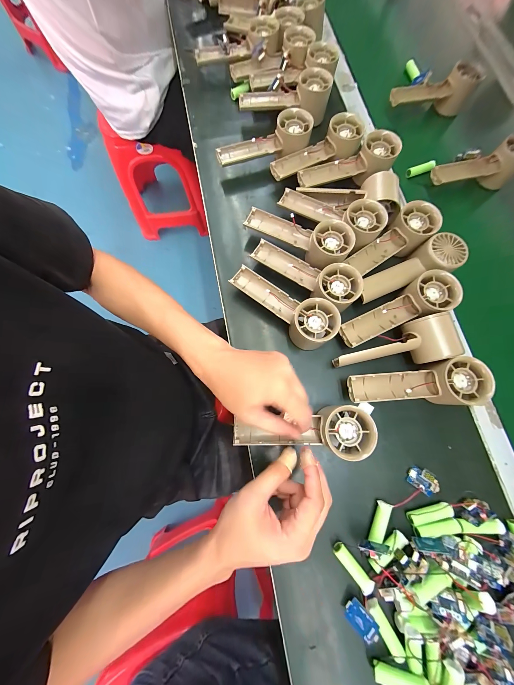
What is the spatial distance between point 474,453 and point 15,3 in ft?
9.882

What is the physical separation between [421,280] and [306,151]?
10.92 inches

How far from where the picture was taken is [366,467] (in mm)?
302

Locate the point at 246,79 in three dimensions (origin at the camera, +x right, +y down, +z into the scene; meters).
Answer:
(-0.020, -0.490, 0.430)

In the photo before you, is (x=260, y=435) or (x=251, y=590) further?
(x=251, y=590)

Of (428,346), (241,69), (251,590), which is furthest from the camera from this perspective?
(251,590)

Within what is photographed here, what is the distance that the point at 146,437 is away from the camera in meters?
0.345

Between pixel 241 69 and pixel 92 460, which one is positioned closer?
pixel 92 460

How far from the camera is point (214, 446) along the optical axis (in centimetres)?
46.6

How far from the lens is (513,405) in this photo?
23.61 inches

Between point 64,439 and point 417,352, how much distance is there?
409 mm

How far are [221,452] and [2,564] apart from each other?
1.085ft

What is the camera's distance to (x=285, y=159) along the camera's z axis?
1.253ft

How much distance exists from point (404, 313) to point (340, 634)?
380 mm

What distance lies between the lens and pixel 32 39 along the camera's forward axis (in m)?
1.500

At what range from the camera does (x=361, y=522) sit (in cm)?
28.1

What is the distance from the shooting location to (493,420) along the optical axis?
31.3cm

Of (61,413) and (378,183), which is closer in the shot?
(61,413)

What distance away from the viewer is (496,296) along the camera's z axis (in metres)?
0.594

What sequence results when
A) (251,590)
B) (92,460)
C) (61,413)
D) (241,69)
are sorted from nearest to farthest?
1. (61,413)
2. (92,460)
3. (241,69)
4. (251,590)

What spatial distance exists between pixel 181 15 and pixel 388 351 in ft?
2.904

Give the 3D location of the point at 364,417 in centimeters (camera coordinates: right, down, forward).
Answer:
(12.1, 8.4, 26.0)

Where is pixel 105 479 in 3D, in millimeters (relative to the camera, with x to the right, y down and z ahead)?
(-180, 164, 275)
